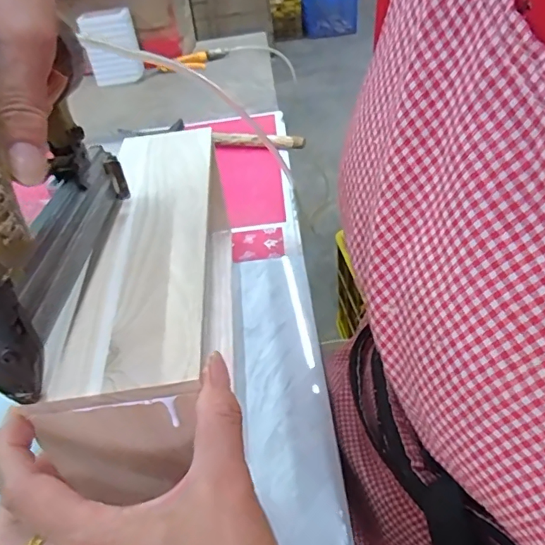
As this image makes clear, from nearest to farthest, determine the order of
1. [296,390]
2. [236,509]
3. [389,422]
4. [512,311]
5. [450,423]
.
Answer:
[512,311], [450,423], [236,509], [389,422], [296,390]

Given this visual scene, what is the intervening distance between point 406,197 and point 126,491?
21.5 cm

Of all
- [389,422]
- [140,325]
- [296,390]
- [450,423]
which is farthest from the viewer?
[296,390]

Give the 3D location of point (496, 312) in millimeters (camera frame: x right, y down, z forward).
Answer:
(68, 12, 147)

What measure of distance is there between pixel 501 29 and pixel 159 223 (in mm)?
259

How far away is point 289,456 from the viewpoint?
33.1 centimetres

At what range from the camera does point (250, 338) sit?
428mm

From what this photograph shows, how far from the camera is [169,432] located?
0.829ft

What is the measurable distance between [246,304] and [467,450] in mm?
323

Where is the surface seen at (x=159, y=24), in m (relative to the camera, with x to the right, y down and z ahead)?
(-0.290, -0.636, 1.304)

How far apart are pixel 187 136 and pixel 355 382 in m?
0.287

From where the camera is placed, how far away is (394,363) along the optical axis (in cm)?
19.7

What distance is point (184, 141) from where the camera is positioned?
18.83 inches

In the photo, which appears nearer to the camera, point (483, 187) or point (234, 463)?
point (483, 187)

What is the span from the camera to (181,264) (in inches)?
12.06

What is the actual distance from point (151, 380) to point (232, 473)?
2.25 inches

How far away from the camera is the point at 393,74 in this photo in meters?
0.224

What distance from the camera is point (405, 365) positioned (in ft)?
0.620

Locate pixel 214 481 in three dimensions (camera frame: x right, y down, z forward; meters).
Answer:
(-0.026, 0.093, 0.213)

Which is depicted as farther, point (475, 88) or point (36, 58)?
point (36, 58)

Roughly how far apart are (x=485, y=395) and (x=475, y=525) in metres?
0.146

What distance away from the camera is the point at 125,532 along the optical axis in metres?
0.205

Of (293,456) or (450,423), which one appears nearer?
(450,423)
